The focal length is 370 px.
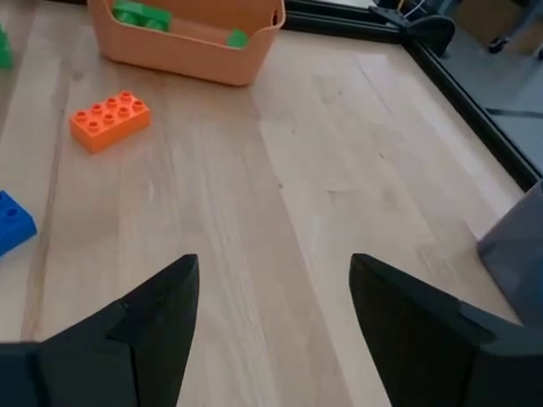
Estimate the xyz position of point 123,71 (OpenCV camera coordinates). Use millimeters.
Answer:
(-158, -141, 381)

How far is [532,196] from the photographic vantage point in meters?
0.305

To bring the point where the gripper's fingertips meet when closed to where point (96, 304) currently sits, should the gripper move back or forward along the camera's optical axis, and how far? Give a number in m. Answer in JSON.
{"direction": "forward", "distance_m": 0.115}

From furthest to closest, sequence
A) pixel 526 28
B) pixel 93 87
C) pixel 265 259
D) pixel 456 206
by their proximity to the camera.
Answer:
pixel 526 28 > pixel 456 206 > pixel 93 87 > pixel 265 259

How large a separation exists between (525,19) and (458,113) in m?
3.341

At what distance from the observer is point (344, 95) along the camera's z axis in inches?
18.52

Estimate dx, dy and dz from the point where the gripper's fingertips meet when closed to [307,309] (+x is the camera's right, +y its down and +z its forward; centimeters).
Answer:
(2.4, 5.7, 15.8)

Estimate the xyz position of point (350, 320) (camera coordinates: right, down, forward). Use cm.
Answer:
(5.6, 8.5, 27.2)

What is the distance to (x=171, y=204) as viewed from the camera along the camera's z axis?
291 millimetres

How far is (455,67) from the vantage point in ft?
9.434

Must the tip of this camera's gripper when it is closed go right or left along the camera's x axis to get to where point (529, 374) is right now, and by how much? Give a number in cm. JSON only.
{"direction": "right", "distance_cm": 3.3}

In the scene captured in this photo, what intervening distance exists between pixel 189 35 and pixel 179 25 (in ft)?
0.072

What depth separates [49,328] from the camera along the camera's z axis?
20.8 cm

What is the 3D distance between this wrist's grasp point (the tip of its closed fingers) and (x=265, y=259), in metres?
0.176

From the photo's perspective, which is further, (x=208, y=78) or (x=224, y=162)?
(x=208, y=78)

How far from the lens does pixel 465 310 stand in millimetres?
74

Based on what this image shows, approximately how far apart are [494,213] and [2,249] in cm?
44.2

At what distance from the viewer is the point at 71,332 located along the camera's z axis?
5.9 cm

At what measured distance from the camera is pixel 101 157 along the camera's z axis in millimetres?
300

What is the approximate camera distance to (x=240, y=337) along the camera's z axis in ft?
0.787

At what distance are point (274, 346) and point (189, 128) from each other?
216 mm

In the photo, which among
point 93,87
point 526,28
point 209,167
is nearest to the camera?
point 209,167

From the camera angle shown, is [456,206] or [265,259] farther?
[456,206]

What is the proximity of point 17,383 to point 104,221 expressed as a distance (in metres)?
0.250

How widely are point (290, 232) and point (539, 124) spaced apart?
2.945 meters

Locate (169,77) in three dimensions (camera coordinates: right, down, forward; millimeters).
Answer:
(-113, -138, 396)
